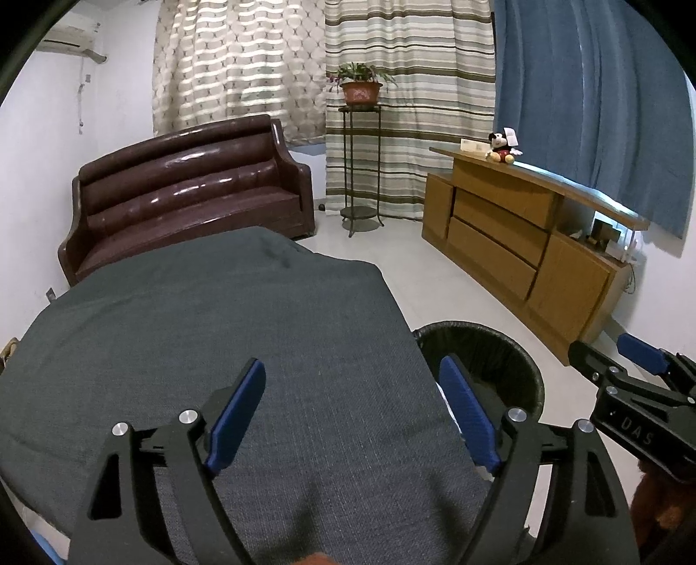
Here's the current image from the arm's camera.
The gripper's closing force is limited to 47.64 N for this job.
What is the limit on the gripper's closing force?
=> 47.64 N
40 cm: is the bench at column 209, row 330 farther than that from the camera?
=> No
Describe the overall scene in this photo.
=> A room with white walls and a pale floor is seen past dark gripper arms with blue pads, above a surface draped in dark grey cloth. A shiny dark red sofa sits at the back left, with patterned and striped curtains behind it and a plant on a tall stand nearby. On the right are a brown cabinet with a small plush toy on top, a blue curtain and a black-lined bin.
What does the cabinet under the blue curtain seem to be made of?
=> Wood
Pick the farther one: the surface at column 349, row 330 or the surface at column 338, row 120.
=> The surface at column 338, row 120
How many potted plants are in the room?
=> There is one potted plant.
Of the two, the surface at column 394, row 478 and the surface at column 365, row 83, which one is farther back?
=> The surface at column 365, row 83
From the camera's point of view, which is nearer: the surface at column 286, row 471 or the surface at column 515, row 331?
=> The surface at column 286, row 471
